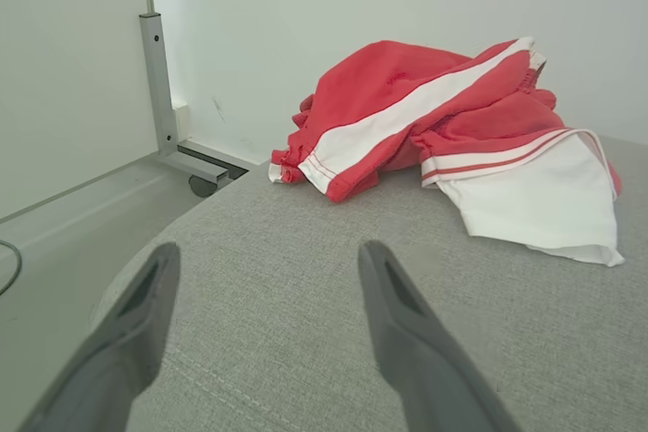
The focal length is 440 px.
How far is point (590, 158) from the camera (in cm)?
30.8
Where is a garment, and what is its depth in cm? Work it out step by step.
Location: (443, 111)
Opposite edges: (315, 92), (606, 161)
Size in pixels = √((606 − 315)² + (161 − 92)²) = 299 px
Actual size ≈ 22.6 cm
Depth = focal length × actual size ÷ size in pixels = 440 × 22.6 ÷ 299 = 33.3 cm
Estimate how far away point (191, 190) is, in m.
1.02
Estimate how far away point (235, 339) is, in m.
0.26
